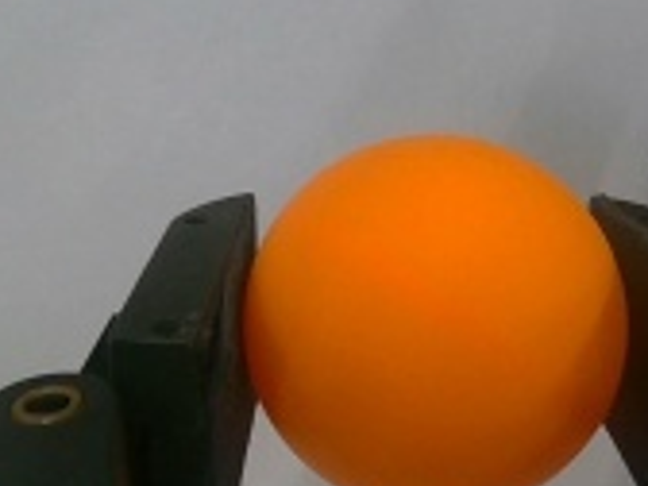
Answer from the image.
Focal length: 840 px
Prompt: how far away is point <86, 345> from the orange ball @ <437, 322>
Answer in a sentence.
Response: The orange ball @ <437, 322> and point <86, 345> are 4.9 in apart.

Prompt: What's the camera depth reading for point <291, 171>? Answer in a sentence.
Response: The depth of point <291, 171> is 8.2 in.

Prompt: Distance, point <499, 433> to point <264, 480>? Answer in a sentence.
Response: Measured in 3D, the distance from point <499, 433> to point <264, 480> is 4.2 in.

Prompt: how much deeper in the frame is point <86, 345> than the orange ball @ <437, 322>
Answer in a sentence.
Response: Taking the orange ball @ <437, 322> as the reference, point <86, 345> is farther away by 4.3 in.

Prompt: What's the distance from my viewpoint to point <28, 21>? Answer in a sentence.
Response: The camera is separated from point <28, 21> by 8.7 in.

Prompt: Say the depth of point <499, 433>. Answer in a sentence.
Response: Measured from the camera, point <499, 433> is 2.7 in away.

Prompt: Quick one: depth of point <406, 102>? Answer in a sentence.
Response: The depth of point <406, 102> is 8.9 in.

